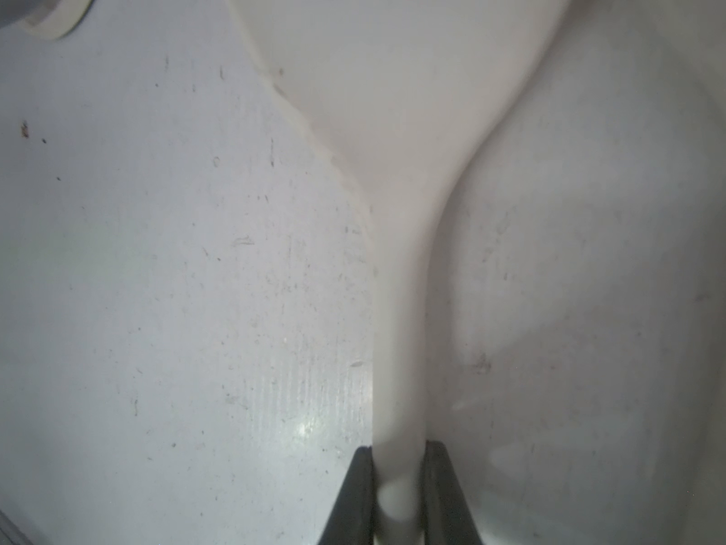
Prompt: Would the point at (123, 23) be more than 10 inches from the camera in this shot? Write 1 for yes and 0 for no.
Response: 0

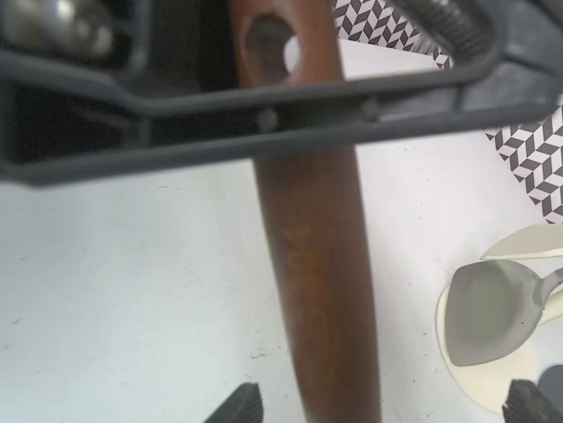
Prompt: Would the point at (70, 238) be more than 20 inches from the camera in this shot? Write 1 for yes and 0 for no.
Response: 0

